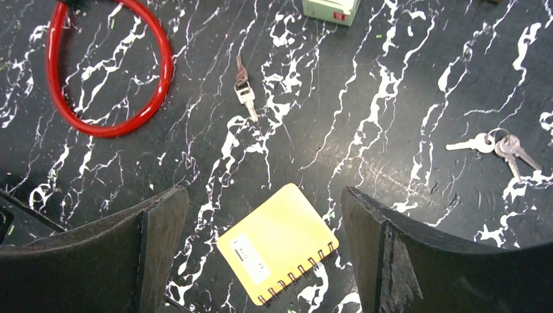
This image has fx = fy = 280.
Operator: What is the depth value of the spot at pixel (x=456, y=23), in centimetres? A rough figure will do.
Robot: 30 cm
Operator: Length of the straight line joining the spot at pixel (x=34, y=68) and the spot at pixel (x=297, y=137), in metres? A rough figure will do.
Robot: 0.37 m
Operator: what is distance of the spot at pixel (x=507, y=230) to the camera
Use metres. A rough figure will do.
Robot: 0.26 m
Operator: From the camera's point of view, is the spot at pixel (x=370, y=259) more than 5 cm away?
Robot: Yes
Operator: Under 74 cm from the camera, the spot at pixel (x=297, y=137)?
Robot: Yes
